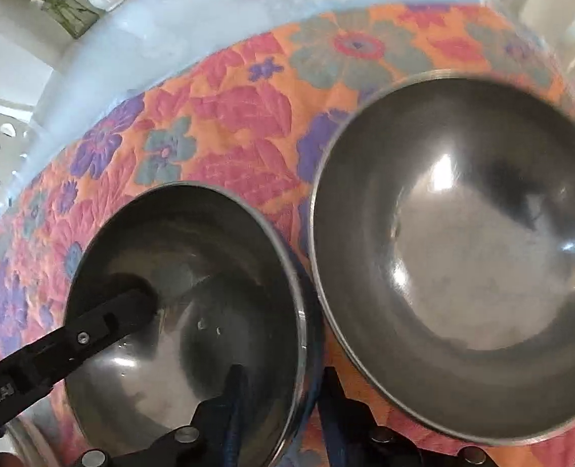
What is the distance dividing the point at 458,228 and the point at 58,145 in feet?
1.50

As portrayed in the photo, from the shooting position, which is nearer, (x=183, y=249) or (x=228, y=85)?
(x=183, y=249)

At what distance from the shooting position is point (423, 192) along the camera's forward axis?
0.10 meters

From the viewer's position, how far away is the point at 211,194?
0.11 metres

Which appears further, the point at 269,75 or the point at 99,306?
the point at 269,75

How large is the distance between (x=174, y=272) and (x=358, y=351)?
0.298 ft

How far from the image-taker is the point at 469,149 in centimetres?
9.7

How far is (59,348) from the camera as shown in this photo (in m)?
0.09

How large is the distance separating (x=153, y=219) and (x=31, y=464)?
9.28 inches

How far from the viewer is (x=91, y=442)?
0.10 m

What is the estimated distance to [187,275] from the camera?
13.3cm

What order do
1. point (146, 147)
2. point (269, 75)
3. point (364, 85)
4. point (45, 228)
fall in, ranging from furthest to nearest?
1. point (45, 228)
2. point (146, 147)
3. point (269, 75)
4. point (364, 85)

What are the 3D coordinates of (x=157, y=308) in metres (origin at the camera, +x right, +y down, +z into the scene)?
(-0.062, 0.034, 0.137)

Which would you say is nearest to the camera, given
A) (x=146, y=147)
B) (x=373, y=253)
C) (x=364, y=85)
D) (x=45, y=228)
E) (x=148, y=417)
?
(x=373, y=253)

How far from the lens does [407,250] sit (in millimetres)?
104

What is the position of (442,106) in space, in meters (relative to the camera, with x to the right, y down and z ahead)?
(0.053, -0.047, 0.093)

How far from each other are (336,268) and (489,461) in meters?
0.07

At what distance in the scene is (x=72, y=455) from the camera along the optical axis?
166 mm

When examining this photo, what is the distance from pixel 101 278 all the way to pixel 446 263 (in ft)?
0.48

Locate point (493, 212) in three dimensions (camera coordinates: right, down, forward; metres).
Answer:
(0.076, -0.012, 0.098)

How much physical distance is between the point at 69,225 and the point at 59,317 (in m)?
0.09

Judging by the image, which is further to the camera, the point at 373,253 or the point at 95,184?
the point at 95,184

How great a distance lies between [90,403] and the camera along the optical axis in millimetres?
110
